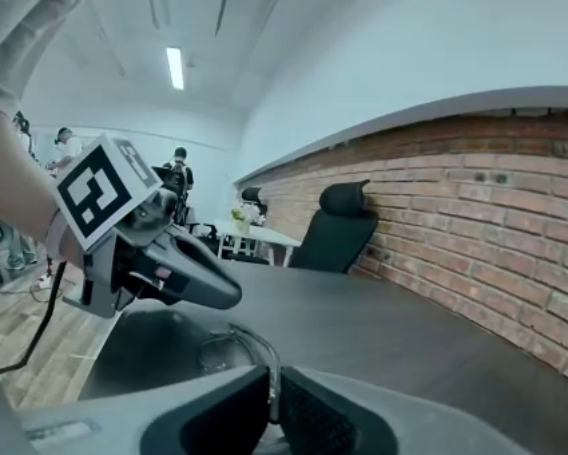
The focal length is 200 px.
Prompt: Given the spot at pixel (241, 113) and the spot at pixel (449, 299), return the one closer to the camera.
a: the spot at pixel (241, 113) b: the spot at pixel (449, 299)
Response: b

Prompt: How far from the camera would you say the spot at pixel (421, 395) is?
a: 32.4 centimeters b: 15.2 centimeters c: 147.5 centimeters d: 69.2 centimeters
Response: b

Prompt: Say how much deeper the spot at pixel (263, 179) sits than the spot at pixel (346, 102).
a: 473.0 centimeters b: 285.3 centimeters c: 172.1 centimeters
Response: c

Prompt: Is the spot at pixel (346, 194) nearer to the camera than the spot at pixel (364, 146), or the other way round?
a: the spot at pixel (346, 194) b: the spot at pixel (364, 146)
Response: a

Prompt: The spot at pixel (364, 146) and the spot at pixel (421, 395): distance?
a: 74.1 centimeters b: 118.5 centimeters c: 46.3 centimeters
Response: b

